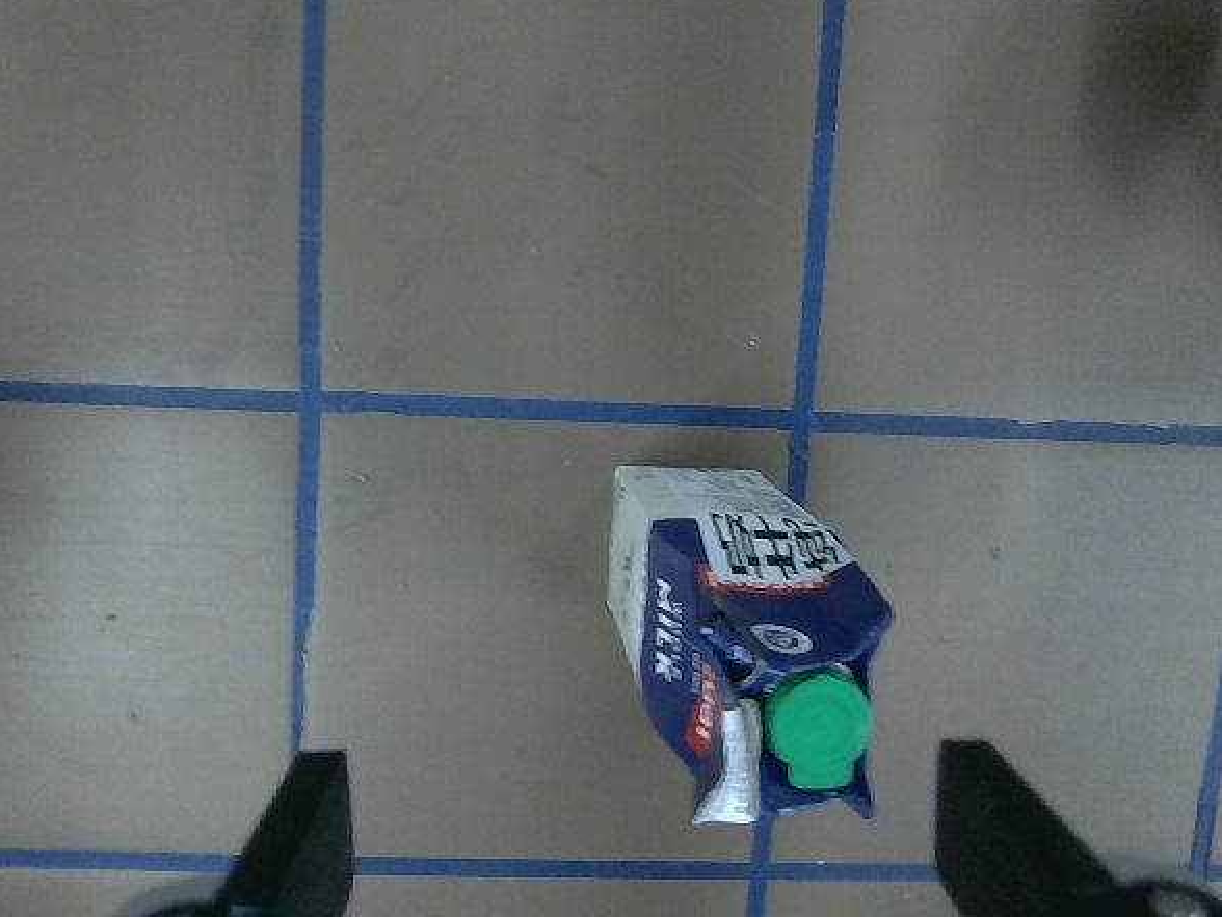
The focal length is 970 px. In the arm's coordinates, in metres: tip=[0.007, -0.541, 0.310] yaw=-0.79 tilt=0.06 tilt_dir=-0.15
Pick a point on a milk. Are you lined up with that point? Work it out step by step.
Milk: pixel (738, 637)
Where the gripper would land: (562, 488)
Offset right in the picture ≈ 0.045 m
Offset up in the picture ≈ -0.017 m
Picture right, in the arm's axes = (cos(yaw), sin(yaw)) = (cos(-0.79), sin(-0.79)) = (0.704, -0.710)
Picture up, in the arm's axes = (-sin(yaw), cos(yaw)) = (0.710, 0.704)
Move = offset right × picture right + offset up × picture up = 0.045 × (0.704, -0.710) + (-0.017) × (0.710, 0.704) = (0.020, -0.044) m
Target = tip + move = (0.007, -0.541) + (0.020, -0.044) = (0.027, -0.585) m
Length of the move = √(0.020² + (-0.044)²) = 0.048 m
Lined up (within 0.02 m)? 0.048 ≥ 0.02, so no
